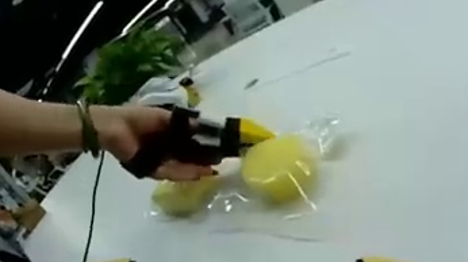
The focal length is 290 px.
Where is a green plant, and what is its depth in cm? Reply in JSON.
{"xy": [139, 56], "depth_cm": 86.9}
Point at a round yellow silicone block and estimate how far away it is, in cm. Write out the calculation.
Position in the image: (280, 166)
Edge pixels: (258, 192), (306, 144)
Size in the image = sqrt((306 - 258)**2 + (192 - 144)**2) = 68 px
Physical size ~ 7.2 cm
Depth = focal length * physical size / size in the image = 290 * 7.2 / 68 = 30.7 cm
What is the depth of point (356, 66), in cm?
43.9
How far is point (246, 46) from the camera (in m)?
1.074
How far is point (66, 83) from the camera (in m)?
5.132
